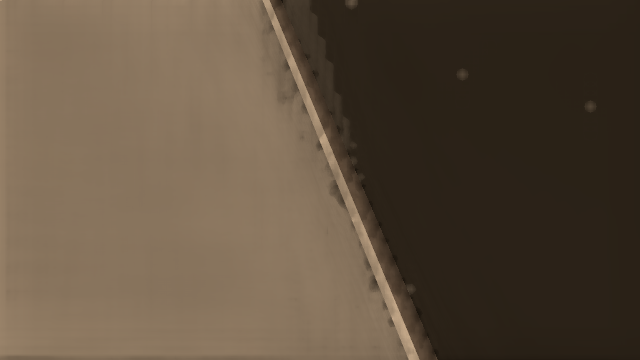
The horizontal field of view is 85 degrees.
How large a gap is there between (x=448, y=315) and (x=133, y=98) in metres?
0.357

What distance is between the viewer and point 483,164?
109 mm

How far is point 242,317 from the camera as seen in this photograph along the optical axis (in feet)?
0.300

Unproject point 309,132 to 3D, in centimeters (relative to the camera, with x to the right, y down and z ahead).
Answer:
(-2.5, -11.3, 83.6)

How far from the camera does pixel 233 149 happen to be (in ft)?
0.483

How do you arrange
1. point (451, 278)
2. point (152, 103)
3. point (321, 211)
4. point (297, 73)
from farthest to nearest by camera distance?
point (297, 73), point (321, 211), point (451, 278), point (152, 103)

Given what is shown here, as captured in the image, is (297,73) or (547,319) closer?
(547,319)

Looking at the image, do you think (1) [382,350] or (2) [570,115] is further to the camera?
(1) [382,350]

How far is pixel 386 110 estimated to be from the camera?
22.8 centimetres

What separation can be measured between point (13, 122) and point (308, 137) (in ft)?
2.193

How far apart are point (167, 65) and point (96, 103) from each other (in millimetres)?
50

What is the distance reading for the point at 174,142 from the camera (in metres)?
0.095

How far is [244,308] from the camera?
0.311 ft

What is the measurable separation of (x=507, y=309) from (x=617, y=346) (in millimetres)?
73

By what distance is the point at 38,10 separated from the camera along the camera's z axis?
0.063 meters

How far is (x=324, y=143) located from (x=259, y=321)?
1.251 metres

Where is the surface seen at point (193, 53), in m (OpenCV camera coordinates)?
(-0.053, -0.053, 0.148)

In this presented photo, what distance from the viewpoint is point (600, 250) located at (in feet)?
0.229

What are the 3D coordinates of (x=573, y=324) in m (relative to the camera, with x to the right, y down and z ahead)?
(0.068, 0.039, 0.094)

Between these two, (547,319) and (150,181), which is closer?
(150,181)

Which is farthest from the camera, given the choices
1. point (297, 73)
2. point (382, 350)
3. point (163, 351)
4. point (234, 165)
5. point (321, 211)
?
point (297, 73)

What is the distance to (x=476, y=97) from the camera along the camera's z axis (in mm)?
95

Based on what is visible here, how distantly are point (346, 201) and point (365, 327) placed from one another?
913 millimetres
